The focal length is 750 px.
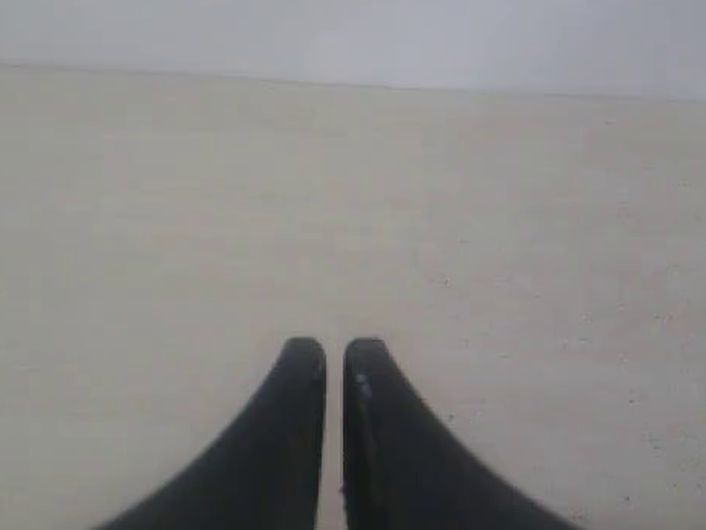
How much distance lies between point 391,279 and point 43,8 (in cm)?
38.4

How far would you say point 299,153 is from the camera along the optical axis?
506 mm

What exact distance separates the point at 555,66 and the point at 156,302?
1.288 feet

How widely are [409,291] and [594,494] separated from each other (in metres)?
0.13

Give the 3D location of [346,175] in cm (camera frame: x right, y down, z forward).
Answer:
(-0.4, -5.8, 48.6)

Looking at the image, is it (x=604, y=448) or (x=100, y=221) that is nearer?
(x=604, y=448)

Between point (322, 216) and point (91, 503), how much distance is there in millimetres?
214

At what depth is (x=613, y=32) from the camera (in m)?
0.59

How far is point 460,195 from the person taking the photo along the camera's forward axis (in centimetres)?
47.0

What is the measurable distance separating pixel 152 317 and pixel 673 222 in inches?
12.00

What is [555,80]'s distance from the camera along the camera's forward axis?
613 mm

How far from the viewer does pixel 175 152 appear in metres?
0.50

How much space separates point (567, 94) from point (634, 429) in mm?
367

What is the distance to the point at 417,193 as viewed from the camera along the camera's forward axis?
1.540 ft

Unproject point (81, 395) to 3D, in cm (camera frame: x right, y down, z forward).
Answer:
(-11.4, 5.5, 32.1)

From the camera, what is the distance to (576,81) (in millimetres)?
614

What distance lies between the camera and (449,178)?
487 mm

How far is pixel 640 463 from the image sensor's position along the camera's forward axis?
0.31 metres

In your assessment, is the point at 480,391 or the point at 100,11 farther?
the point at 100,11

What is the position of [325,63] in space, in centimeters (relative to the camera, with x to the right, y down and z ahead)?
(-2.2, -16.4, 60.5)

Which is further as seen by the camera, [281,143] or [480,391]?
[281,143]
